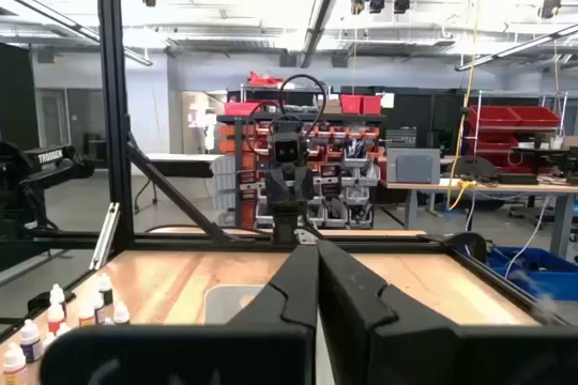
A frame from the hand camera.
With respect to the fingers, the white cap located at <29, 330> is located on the left.
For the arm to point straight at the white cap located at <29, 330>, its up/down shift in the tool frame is 9 in down.
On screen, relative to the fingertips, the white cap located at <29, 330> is lower.
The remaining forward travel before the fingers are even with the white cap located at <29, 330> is 8 in.
